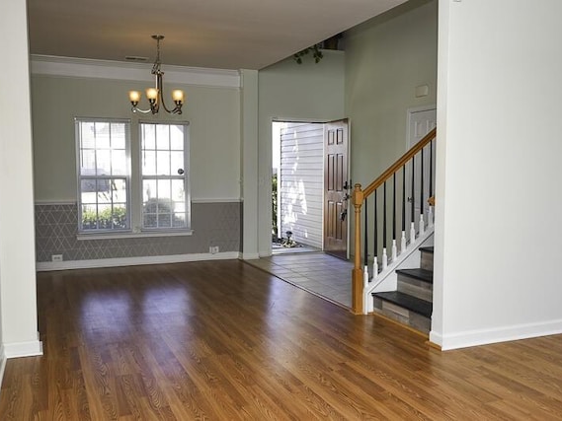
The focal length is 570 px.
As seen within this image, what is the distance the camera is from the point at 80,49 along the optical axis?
6.47 m

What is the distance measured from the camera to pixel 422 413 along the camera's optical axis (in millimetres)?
2979

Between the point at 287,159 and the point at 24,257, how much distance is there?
684cm

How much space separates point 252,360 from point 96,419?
116 cm

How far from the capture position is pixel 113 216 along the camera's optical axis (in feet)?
24.5

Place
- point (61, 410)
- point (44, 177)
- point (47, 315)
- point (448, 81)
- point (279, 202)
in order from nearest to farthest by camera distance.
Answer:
point (61, 410), point (448, 81), point (47, 315), point (44, 177), point (279, 202)

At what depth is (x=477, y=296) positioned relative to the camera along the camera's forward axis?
162 inches

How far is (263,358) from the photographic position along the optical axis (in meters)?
3.86

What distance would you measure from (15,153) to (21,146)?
0.06m

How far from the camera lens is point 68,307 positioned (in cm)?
529

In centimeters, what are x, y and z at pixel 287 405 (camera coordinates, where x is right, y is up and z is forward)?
(4, -106, 309)

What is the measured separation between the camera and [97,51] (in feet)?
21.5

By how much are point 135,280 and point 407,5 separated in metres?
4.61

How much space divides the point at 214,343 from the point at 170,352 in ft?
1.14

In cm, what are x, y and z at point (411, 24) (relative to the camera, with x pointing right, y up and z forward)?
(159, 227, 691)

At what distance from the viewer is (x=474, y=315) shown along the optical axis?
4.10 metres

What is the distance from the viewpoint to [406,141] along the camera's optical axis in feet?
23.0

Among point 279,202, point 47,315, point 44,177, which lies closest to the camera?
point 47,315

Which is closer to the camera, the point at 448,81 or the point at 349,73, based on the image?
the point at 448,81

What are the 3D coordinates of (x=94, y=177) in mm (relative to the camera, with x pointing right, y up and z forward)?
(-2381, 416, 7310)

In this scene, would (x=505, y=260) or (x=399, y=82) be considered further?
(x=399, y=82)

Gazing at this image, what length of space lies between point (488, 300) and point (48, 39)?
499 centimetres
